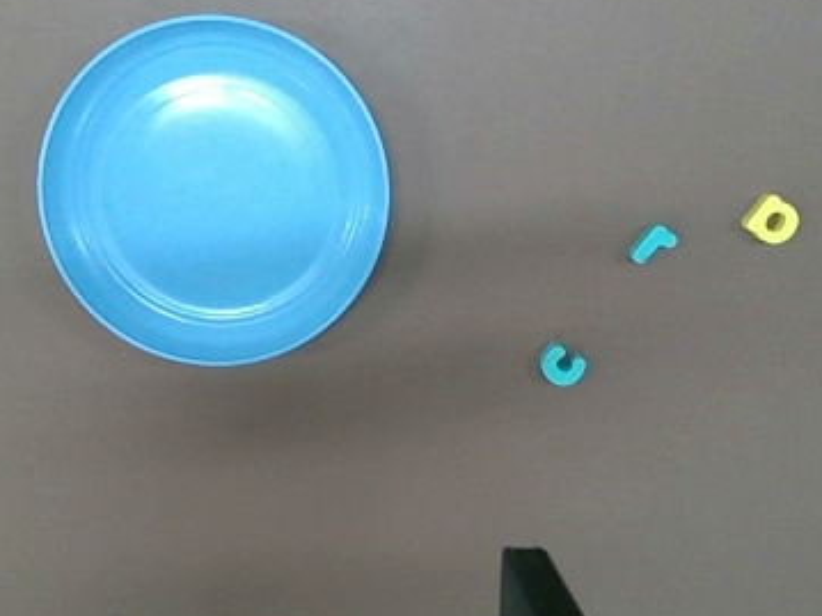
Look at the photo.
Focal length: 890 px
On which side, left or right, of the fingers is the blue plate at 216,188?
left

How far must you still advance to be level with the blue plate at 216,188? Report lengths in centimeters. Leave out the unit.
35.4

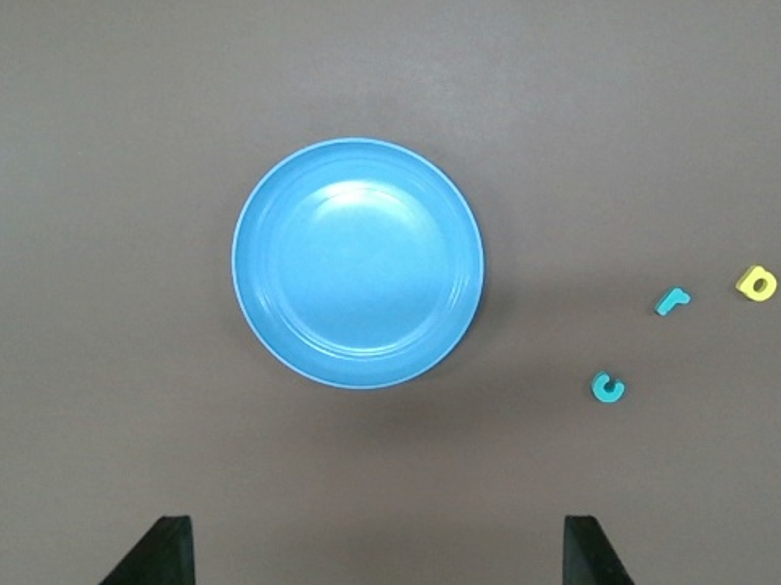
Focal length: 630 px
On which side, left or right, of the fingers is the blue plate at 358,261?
left

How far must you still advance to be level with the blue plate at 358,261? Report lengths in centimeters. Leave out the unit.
34.8

